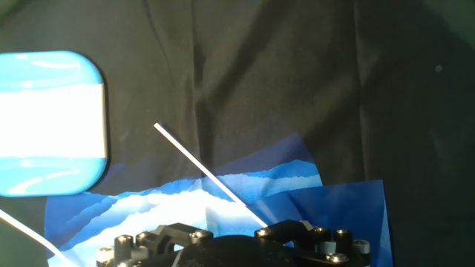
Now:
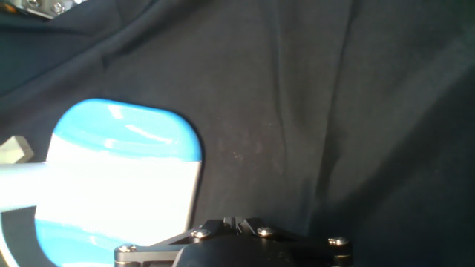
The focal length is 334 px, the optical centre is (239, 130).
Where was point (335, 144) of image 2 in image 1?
[201, 50]
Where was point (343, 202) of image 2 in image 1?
[215, 90]
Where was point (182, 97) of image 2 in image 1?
[75, 39]
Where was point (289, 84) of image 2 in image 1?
[158, 13]
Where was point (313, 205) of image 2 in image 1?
[195, 97]
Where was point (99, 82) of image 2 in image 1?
[0, 41]
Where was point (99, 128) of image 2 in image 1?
[10, 76]
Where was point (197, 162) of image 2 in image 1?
[101, 85]
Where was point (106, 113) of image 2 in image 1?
[13, 63]
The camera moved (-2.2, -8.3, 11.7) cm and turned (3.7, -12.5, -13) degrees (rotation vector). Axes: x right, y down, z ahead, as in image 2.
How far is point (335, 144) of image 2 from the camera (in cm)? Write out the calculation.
Match in image 1: (201, 50)
Lens distortion: small
Corrected for the turn = (201, 50) rotated by (-3.7, 12.5, 13) degrees = (290, 74)
Disparity in y = 74 - 144 = -70 px
Pixels from centre = 74 - 130 = -56 px
Depth = (focal length · move down - pixels from centre · move ahead) / disparity = (334 · (-8.3) - (-56) · 11.7) / (-70) = (-2772.2 - (-655.2)) / (-70) = -2117 / (-70) = 30.2 cm
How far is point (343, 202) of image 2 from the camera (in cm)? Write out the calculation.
Match in image 1: (215, 90)
Lens distortion: small
Corrected for the turn = (215, 90) rotated by (-3.7, 12.5, 13) degrees = (295, 115)
Disparity in y = 115 - 202 = -87 px
Pixels from centre = 115 - 130 = -15 px
Depth = (focal length · move down - pixels from centre · move ahead) / disparity = (334 · (-8.3) - (-15) · 11.7) / (-87) = (-2772.2 - (-175.5)) / (-87) = -2596.7 / (-87) = 29.8 cm
